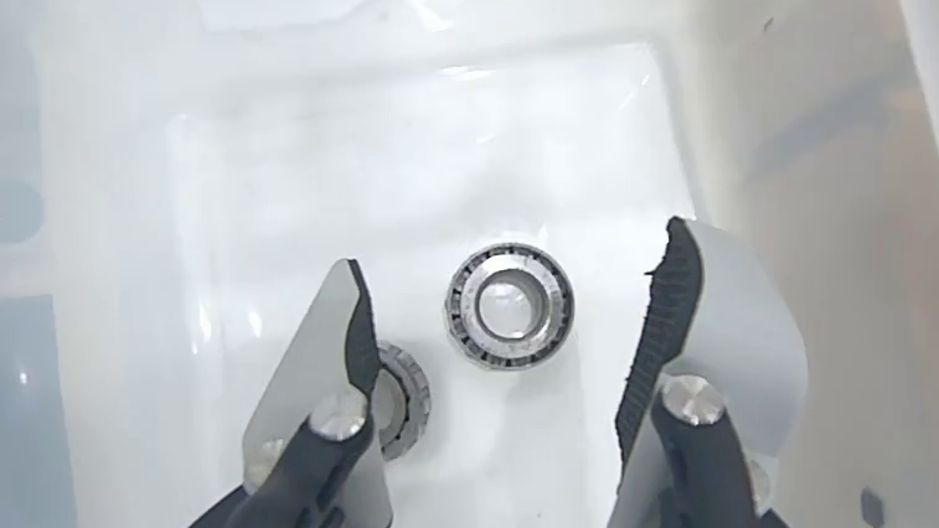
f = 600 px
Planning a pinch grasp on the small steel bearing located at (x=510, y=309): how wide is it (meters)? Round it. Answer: To grasp the small steel bearing located at (x=510, y=309), the gripper must open about 0.04 meters.
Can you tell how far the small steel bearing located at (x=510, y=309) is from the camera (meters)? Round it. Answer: In camera coordinates, the small steel bearing located at (x=510, y=309) has a depth of 0.19 meters.
